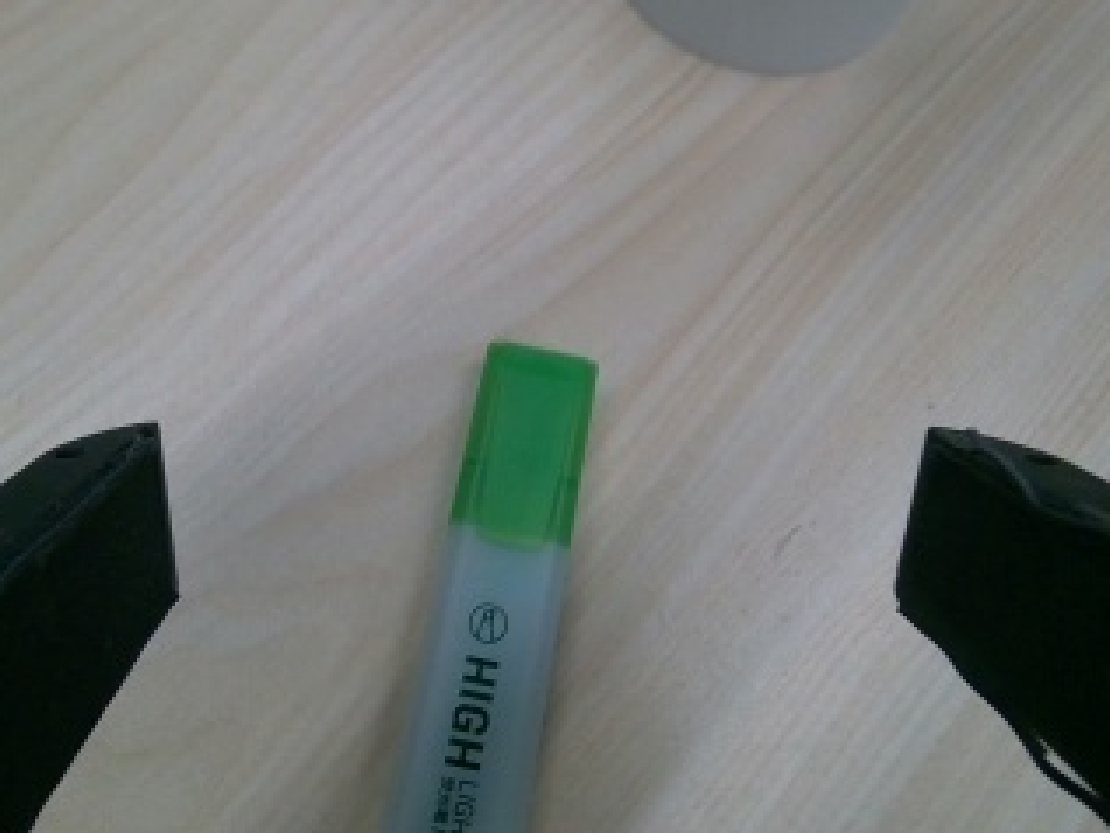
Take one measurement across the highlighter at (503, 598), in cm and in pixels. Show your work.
Physical span ≈ 2.3 cm
Edges: (439, 585), (562, 611)
Span in pixels = √((562 - 439)² + (611 - 585)²) = 126 px
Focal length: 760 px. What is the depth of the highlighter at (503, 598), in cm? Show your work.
Depth = focal length · physical span / span in pixels = 760 · 2.3 / 126 = 13.9 cm
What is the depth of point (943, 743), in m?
0.148
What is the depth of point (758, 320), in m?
0.176
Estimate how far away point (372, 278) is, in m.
0.177
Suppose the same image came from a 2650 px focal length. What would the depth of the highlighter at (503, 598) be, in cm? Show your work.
Depth = focal length · physical span / span in pixels = 2650 · 2.3 / 126 = 48.4 cm
